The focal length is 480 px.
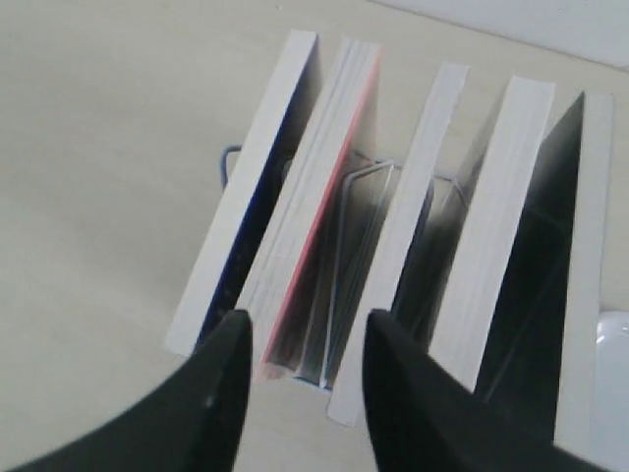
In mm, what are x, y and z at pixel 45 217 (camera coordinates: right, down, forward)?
(-234, 2, 428)

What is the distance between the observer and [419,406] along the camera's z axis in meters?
0.077

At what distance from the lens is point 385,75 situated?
0.439 m

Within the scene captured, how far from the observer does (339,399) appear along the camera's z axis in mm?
164

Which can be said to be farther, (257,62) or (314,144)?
(257,62)

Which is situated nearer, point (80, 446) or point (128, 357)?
point (80, 446)

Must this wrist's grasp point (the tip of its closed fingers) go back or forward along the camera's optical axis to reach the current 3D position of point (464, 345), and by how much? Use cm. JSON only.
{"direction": "forward", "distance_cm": 4.4}

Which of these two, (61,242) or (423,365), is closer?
(423,365)

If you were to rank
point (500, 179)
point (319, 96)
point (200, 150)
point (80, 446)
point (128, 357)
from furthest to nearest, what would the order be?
point (200, 150) > point (128, 357) > point (319, 96) > point (500, 179) > point (80, 446)

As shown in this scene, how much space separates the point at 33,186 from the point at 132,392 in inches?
8.22

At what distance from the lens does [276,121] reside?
8.21 inches

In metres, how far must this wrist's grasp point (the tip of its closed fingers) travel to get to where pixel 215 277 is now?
0.078

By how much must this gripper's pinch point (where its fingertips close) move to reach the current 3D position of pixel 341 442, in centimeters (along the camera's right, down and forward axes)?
(2.1, 12.8, 22.5)

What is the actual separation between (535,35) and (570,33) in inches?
1.12

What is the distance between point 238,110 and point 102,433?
40.0cm

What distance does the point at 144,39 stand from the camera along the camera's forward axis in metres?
0.483

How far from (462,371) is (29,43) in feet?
1.733

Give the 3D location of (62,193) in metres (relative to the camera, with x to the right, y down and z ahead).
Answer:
(-0.223, -0.020, 0.434)

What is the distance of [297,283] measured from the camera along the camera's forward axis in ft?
0.634

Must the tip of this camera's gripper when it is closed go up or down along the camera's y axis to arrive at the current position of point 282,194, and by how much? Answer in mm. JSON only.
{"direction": "up", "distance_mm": 41}

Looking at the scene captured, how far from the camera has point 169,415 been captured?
0.236 feet

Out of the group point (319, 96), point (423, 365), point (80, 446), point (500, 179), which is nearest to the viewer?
point (80, 446)

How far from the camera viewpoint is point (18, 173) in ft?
1.466

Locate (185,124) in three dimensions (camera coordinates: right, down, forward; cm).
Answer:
(-11.7, -8.3, 44.5)

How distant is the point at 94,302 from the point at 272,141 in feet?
0.885

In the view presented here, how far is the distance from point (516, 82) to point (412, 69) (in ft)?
0.841

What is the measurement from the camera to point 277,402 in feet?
1.172
